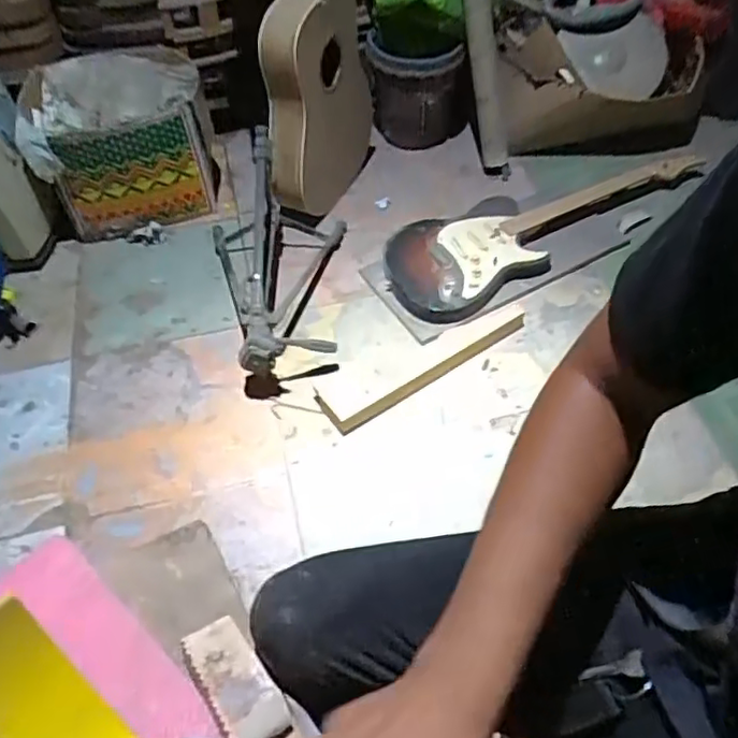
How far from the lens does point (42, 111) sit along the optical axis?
154.8cm

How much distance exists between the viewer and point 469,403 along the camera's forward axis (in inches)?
51.66

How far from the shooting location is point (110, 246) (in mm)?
1613

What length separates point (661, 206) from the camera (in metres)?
1.619

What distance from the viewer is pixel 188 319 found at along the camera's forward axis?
4.842 feet

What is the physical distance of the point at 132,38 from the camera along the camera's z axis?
1.689 metres

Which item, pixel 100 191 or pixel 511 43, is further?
pixel 511 43

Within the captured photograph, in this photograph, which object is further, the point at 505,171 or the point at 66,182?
the point at 505,171

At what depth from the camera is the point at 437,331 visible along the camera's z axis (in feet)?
4.602

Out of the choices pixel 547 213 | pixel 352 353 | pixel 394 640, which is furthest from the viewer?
pixel 547 213

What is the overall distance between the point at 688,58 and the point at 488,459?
1.303 metres

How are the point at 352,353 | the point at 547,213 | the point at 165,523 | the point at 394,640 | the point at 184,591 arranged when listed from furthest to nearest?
the point at 547,213, the point at 352,353, the point at 165,523, the point at 184,591, the point at 394,640

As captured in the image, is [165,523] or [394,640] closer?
[394,640]

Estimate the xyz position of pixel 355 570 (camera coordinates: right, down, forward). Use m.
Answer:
(-0.012, 0.180, 0.590)

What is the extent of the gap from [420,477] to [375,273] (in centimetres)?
50.9

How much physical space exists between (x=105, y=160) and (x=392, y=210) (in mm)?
678

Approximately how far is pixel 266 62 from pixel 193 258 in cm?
49.3

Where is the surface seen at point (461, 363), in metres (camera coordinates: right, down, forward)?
(0.191, -0.011, 1.353)

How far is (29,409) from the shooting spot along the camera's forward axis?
1308 mm

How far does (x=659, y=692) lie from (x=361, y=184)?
1.496 m

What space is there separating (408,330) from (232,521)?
1.767 feet

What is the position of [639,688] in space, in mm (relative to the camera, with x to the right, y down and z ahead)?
(184, 217, 445)

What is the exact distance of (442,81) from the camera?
1.709m
